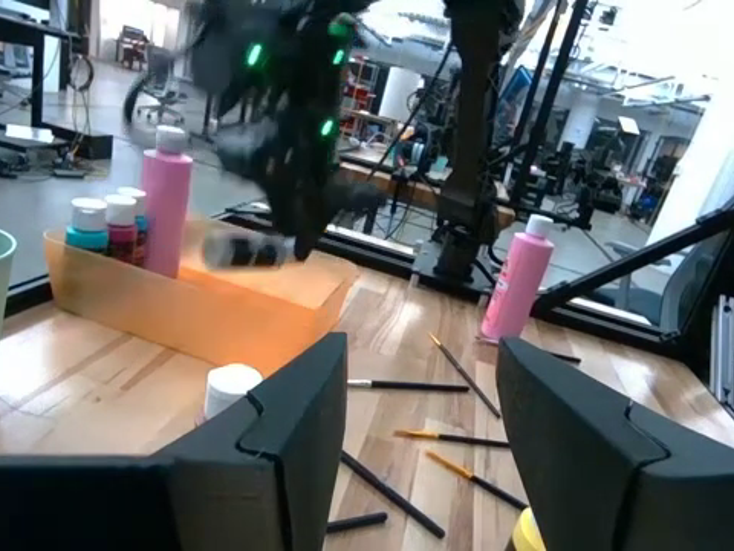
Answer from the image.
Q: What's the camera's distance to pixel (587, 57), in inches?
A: Roughly 152.8 in
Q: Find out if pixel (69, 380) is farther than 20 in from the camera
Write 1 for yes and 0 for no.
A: 0
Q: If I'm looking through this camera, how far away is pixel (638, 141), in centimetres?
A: Roughly 383.4 cm
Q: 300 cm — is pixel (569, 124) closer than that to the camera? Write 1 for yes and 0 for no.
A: 0
